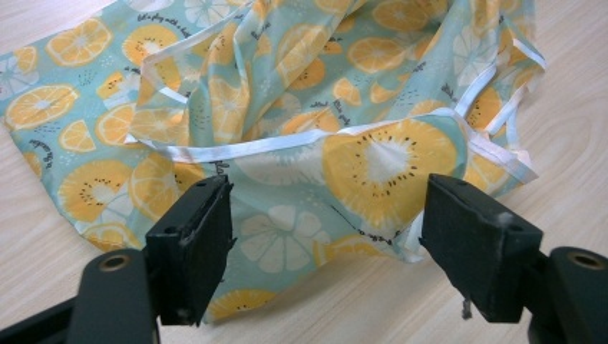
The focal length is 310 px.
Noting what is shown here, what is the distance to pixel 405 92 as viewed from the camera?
199 mm

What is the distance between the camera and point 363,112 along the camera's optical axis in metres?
0.234

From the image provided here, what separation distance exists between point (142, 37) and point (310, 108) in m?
0.160

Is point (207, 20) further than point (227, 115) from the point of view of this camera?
Yes

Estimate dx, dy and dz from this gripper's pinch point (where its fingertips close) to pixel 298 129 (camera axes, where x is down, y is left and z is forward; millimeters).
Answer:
(-37, 13, 104)

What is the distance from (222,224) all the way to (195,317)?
2.7 centimetres

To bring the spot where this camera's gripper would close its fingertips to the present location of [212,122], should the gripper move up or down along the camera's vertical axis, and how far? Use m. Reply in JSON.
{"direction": "up", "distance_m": 0.038}

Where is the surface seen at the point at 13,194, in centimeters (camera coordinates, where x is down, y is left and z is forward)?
(1.4, 18.6, 19.8)

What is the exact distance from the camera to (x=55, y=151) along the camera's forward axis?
8.03 inches

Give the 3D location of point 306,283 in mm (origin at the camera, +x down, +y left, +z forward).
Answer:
(65, -1, 181)

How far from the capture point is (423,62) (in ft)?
0.663

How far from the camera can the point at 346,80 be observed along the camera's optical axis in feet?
0.818

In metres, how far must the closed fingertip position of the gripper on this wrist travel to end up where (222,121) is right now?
0.106

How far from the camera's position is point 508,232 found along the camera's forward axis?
0.066 meters

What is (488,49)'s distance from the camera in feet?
0.679

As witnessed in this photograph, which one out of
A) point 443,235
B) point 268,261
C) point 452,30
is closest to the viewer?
point 443,235

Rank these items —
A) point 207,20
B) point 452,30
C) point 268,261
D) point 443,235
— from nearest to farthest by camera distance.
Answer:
point 443,235 < point 268,261 < point 452,30 < point 207,20

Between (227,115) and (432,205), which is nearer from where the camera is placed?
(432,205)

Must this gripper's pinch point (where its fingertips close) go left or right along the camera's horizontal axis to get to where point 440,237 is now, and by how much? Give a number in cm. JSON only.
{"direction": "right", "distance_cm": 3.0}

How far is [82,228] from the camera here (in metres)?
0.179

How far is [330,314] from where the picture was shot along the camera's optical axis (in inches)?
6.78

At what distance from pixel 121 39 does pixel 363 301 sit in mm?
276

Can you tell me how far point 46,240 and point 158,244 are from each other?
6.73 inches

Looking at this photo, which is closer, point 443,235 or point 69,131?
point 443,235

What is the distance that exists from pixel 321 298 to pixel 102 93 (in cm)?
21.5

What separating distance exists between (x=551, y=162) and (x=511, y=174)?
0.068 m

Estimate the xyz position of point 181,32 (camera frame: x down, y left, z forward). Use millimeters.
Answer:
(-124, 108, 273)
